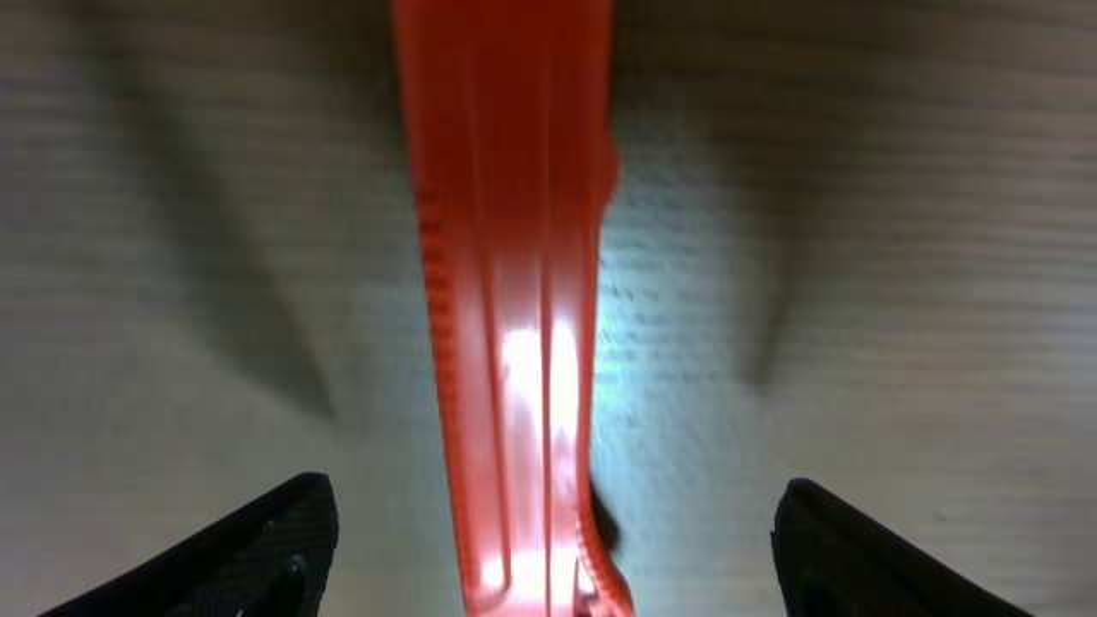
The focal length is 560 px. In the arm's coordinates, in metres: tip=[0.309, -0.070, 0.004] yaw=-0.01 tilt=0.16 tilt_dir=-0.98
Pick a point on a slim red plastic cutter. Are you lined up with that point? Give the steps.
Slim red plastic cutter: pixel (504, 59)
Spot straight below the gripper: (546, 493)
Gap right in the picture ≈ -0.004 m
Gap up in the picture ≈ 0.070 m
Picture right, in the arm's axes = (cos(yaw), sin(yaw)) = (cos(-0.01), sin(-0.01)) = (1.000, -0.010)
Picture up, in the arm's axes = (-sin(yaw), cos(yaw)) = (0.010, 1.000)
Move = gap right × picture right + gap up × picture up = -0.004 × (1.000, -0.010) + 0.070 × (0.010, 1.000) = (-0.003, 0.070) m
Goal = tip + move = (0.309, -0.070) + (-0.003, 0.070) = (0.306, 0.000) m
Length of the move = √((-0.003)² + 0.070²) = 0.070 m
Lined up (within 0.02 m)? 0.070 ≥ 0.02, so no
